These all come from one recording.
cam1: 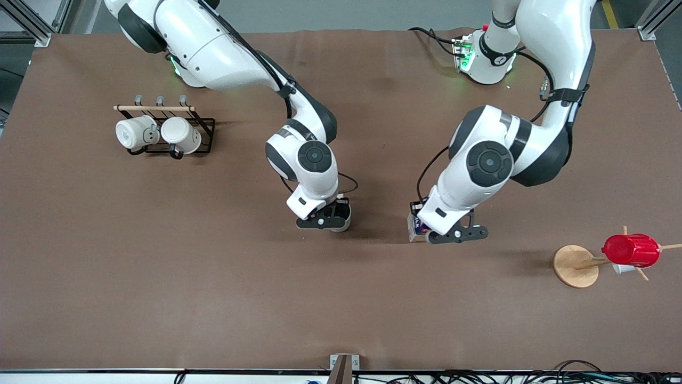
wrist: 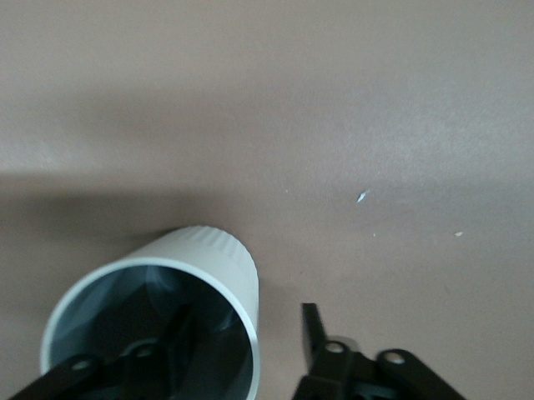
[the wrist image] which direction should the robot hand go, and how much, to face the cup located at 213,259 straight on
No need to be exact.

left 1 centimeter and up 3 centimeters

